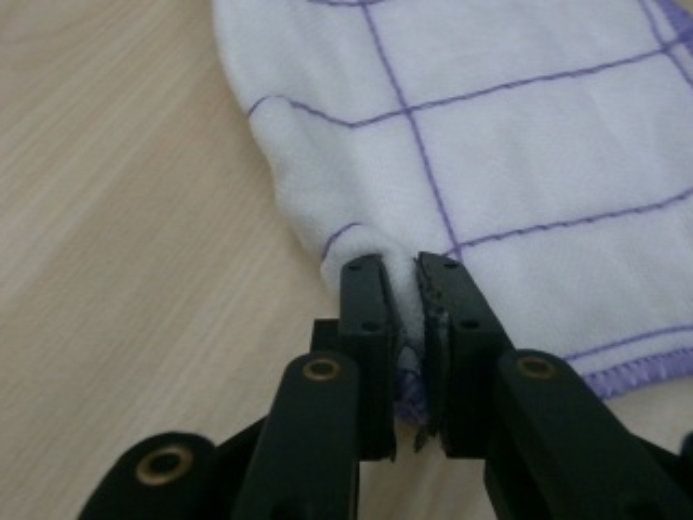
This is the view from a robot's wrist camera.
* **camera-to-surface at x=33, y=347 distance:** 0.12m
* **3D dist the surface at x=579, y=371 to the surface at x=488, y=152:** 0.06m
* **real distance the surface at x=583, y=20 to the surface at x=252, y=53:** 0.10m
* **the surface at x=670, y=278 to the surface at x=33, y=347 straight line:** 0.15m
